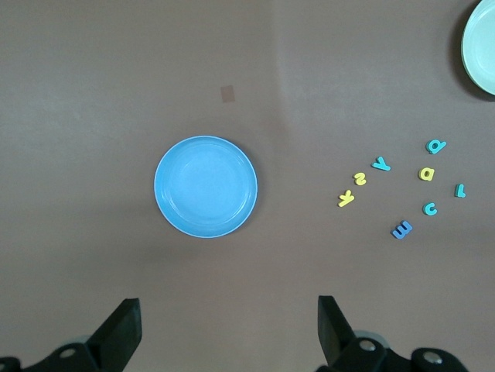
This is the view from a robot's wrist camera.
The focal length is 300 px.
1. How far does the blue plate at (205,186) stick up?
0.020 m.
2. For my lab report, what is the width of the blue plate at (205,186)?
0.197 m.
